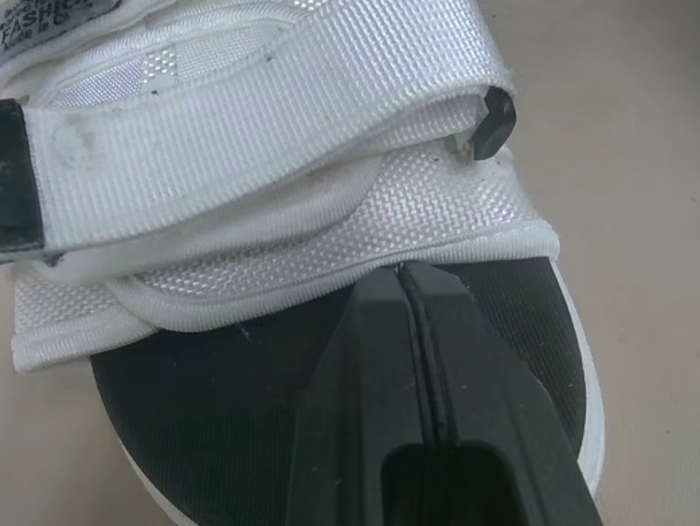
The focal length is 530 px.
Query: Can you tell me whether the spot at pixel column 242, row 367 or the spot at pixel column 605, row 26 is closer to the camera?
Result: spot at pixel column 242, row 367
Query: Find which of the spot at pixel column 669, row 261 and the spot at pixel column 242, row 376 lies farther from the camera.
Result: spot at pixel column 669, row 261
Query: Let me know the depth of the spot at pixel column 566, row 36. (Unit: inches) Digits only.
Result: 7.1
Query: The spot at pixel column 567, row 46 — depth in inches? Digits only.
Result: 7.0
